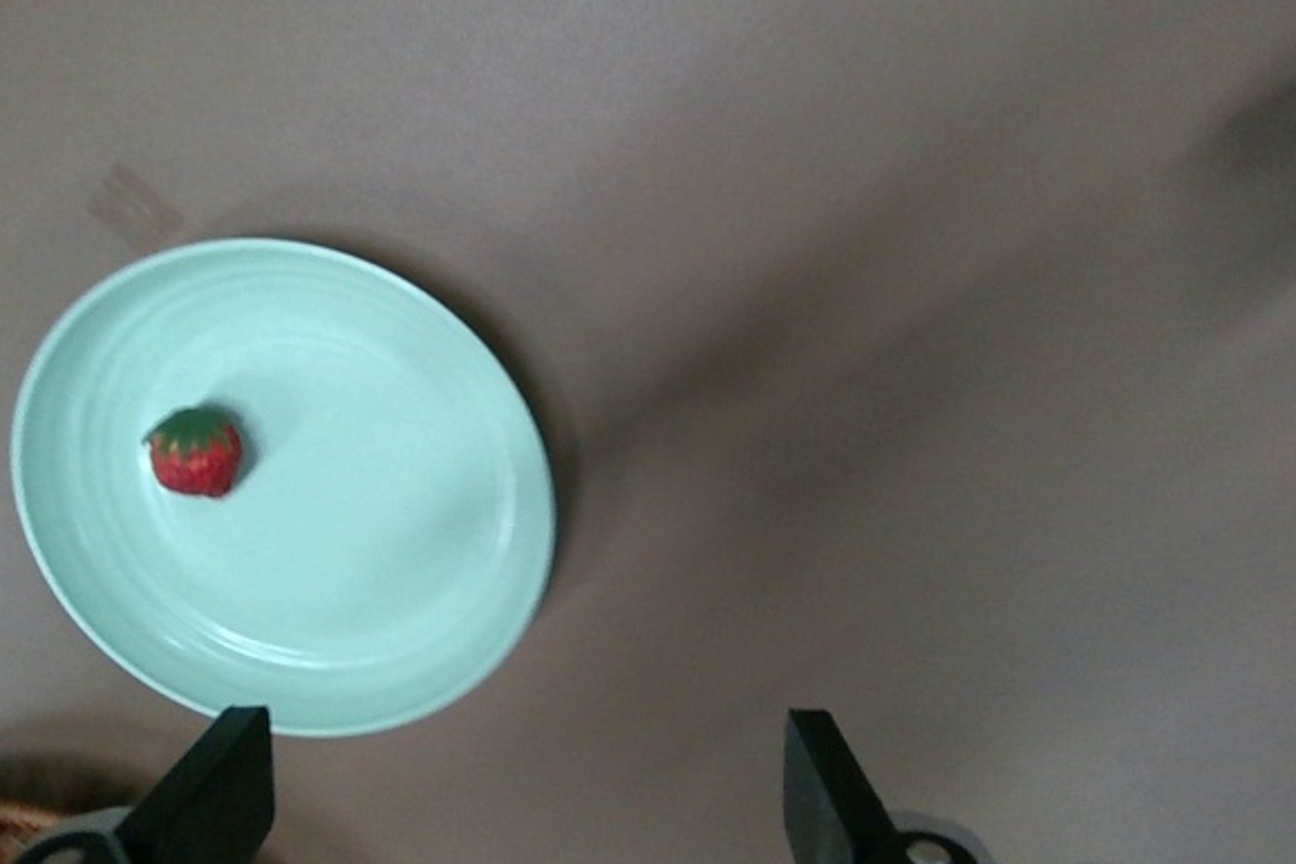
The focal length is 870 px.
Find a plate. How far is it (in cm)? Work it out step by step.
Location: (285, 486)
Endpoints: (11, 418), (552, 553)
Size in the image = √((552 - 11)² + (553 - 418)²) = 558 px
True size ≈ 20.0 cm
Depth = focal length · true size / size in the image = 870 · 20.0 / 558 = 31.2 cm
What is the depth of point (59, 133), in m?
0.30
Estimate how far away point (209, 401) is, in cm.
32.4
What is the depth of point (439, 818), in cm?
38.9
